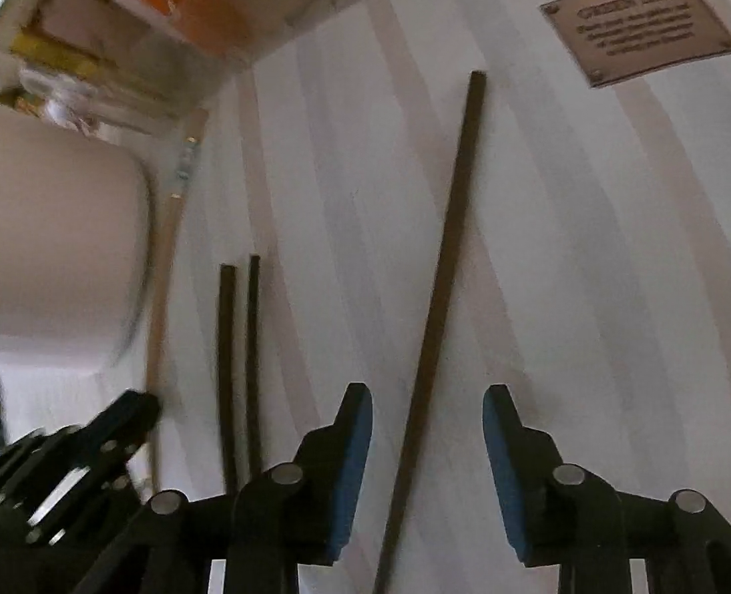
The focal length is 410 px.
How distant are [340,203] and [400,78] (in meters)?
0.057

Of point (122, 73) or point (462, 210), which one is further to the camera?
point (122, 73)

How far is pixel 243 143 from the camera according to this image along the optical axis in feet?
0.617

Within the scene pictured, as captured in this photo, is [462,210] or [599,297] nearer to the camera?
[599,297]

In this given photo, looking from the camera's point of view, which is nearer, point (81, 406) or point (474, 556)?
point (474, 556)

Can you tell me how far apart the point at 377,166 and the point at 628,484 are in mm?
147

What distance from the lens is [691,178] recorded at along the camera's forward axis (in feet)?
0.329

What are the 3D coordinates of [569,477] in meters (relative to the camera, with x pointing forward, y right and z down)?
(0.070, 0.040, 0.037)

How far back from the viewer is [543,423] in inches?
4.77

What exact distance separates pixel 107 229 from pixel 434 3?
198 mm

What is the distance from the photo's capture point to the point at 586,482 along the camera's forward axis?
6.8 cm

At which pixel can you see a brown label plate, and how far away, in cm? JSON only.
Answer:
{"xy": [640, 28], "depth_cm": 10.6}

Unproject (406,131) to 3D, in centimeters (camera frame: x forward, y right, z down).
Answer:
(14.8, 1.4, -6.3)

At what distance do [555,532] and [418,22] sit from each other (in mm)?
184

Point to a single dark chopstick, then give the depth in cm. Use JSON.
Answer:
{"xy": [429, 344], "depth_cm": 14.0}

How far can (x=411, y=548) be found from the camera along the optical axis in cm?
13.9

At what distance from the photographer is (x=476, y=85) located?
0.136 m

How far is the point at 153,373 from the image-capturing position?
8.38 inches

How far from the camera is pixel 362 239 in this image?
154 millimetres
